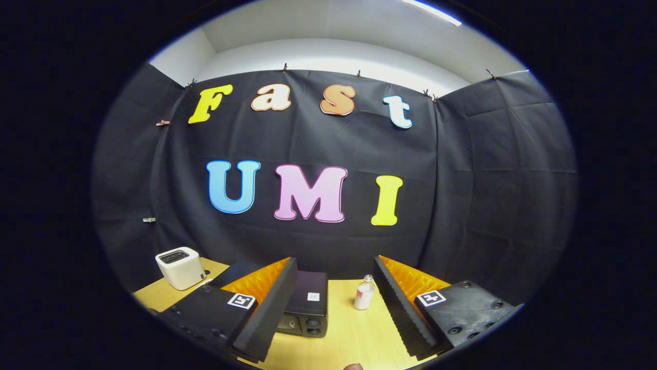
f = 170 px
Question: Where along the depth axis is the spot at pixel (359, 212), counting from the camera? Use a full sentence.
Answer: Judging by eye, the spot at pixel (359, 212) is 907 mm from the camera.

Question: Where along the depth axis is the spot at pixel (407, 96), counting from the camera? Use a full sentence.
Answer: Judging by eye, the spot at pixel (407, 96) is 946 mm from the camera.

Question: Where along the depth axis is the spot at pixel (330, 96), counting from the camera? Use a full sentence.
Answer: Judging by eye, the spot at pixel (330, 96) is 872 mm from the camera.

